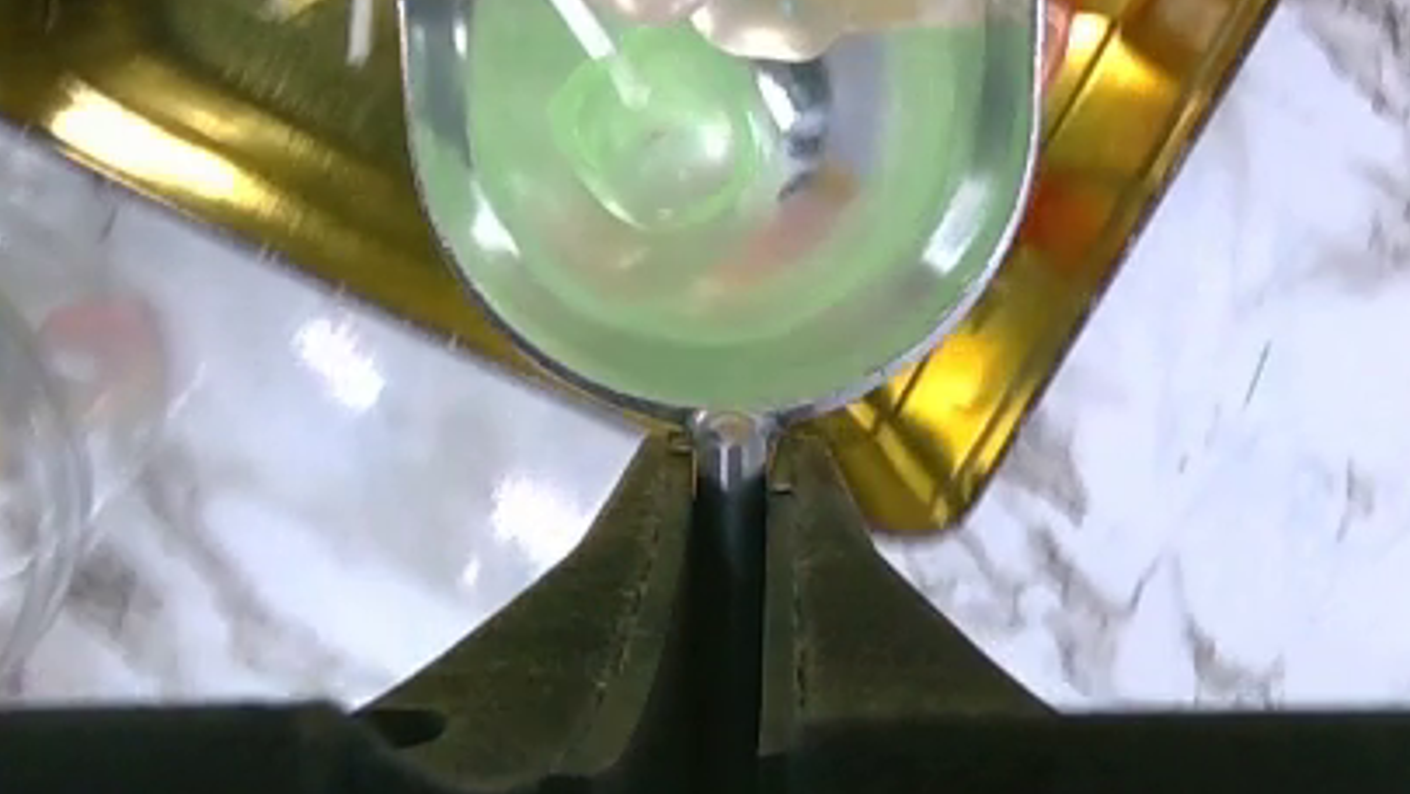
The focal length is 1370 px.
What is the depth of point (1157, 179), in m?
0.22
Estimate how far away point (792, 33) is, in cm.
13.5
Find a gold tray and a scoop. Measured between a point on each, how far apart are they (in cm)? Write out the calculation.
Gold tray: pixel (151, 19), depth ~ 22.7 cm
Scoop: pixel (739, 193), depth ~ 13.5 cm
Gap in the image plane ~ 10.8 cm
Depth gap = 22.7 - 13.5 = 9.2 cm
Straight-line distance = sqrt(gap in the image plane**2 + depth gap**2) = sqrt(10.8**2 + 9.2**2) = 14.2 cm
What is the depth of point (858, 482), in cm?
23.6
